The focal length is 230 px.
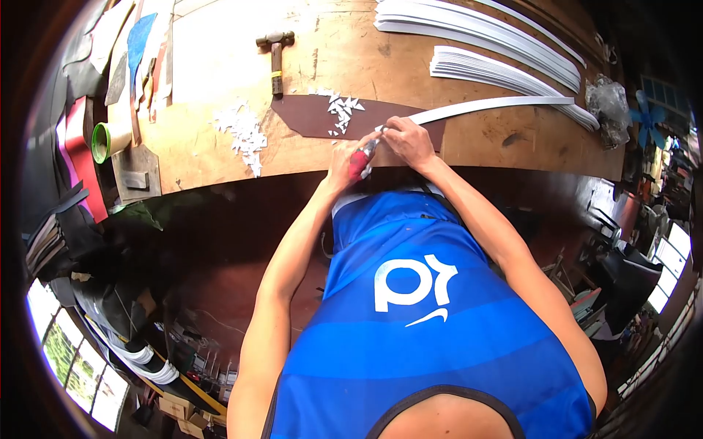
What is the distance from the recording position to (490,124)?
1.606 ft

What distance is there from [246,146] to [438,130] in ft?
1.53

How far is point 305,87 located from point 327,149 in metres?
0.16

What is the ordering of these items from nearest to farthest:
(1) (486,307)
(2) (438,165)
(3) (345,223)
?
(1) (486,307), (2) (438,165), (3) (345,223)

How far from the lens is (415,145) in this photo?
41.3 centimetres

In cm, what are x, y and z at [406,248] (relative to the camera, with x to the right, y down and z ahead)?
(6.0, 3.9, 31.4)

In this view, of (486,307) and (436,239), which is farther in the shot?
(436,239)

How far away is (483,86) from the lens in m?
0.44

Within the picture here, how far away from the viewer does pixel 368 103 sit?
1.508 ft

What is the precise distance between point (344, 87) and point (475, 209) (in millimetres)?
373

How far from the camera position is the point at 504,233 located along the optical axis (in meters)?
0.30

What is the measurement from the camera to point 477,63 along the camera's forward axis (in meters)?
0.41

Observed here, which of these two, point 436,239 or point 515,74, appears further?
point 515,74

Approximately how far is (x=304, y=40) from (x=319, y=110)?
0.18m

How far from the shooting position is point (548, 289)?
0.21 meters

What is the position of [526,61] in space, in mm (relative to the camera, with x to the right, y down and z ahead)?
(473, -461, 398)

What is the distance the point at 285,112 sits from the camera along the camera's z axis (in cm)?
45.0

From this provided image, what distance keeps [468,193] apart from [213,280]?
79.04 inches

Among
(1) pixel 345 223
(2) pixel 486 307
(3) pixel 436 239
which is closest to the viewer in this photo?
(2) pixel 486 307

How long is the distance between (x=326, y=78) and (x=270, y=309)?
0.47 meters

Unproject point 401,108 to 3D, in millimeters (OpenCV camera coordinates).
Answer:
(86, -260, 474)

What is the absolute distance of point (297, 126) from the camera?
1.536 feet
